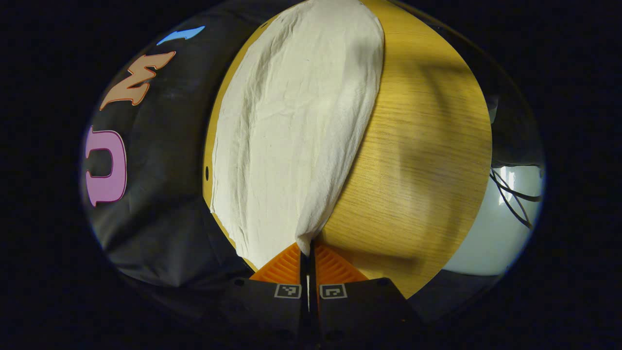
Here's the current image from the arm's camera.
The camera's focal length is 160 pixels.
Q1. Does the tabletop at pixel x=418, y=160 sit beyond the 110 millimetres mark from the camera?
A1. No

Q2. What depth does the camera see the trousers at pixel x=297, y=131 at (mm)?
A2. 140

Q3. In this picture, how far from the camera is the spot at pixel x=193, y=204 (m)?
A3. 0.500

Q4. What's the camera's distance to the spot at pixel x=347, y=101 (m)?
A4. 0.096

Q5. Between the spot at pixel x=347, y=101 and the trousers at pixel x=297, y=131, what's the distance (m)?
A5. 0.060

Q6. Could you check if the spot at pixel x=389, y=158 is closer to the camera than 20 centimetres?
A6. Yes

